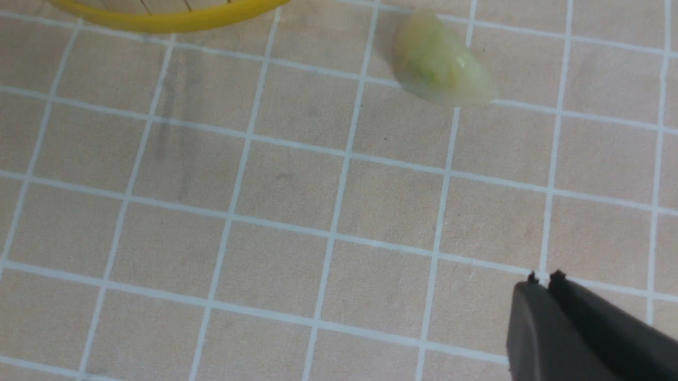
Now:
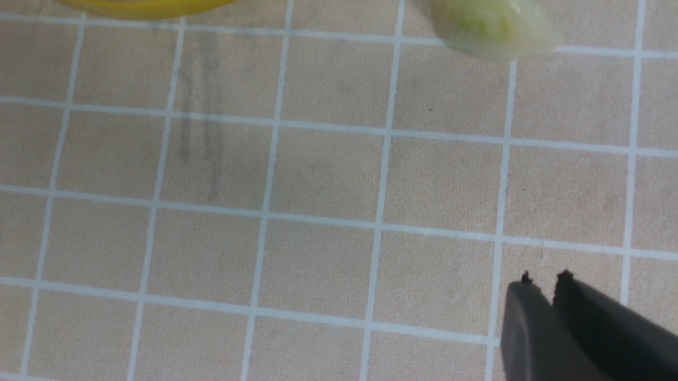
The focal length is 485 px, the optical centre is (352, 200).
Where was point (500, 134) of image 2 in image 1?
[442, 166]
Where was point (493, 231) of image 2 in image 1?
[431, 248]
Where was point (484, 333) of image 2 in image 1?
[418, 337]
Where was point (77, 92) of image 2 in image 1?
[64, 89]
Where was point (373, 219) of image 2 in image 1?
[328, 229]
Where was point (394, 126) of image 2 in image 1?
[353, 150]
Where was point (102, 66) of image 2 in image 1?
[91, 68]
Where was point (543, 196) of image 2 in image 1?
[474, 222]
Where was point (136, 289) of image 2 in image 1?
[100, 275]
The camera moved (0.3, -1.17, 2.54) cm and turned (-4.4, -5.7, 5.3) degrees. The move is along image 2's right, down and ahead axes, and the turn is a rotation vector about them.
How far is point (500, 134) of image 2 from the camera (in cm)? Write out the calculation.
Match in image 1: (442, 166)
Lens distortion: small
Without the rotation = (442, 166) rotated by (4.4, 5.7, -5.3) degrees = (489, 116)
Shift in y = 116 − 134 = -18 px
Pixels from centre = 116 − 200 = -84 px
Depth = (focal length × move down − pixels from centre × move ahead) / shift = (485 × (-1.17) − (-84) × 2.54) / (-18) = (-567.45 − (-213.36)) / (-18) = -354.09 / (-18) = 19.7 cm
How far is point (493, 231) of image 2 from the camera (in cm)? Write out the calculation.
Match in image 1: (431, 248)
Lens distortion: small
Without the rotation = (431, 248) rotated by (4.4, 5.7, -5.3) degrees = (484, 201)
Shift in y = 201 − 231 = -30 px
Pixels from centre = 201 − 200 = 1 px
Depth = (focal length × move down − pixels from centre × move ahead) / shift = (485 × (-1.17) − 1 × 2.54) / (-30) = (-567.45 − 2.54) / (-30) = -569.99 / (-30) = 19.0 cm
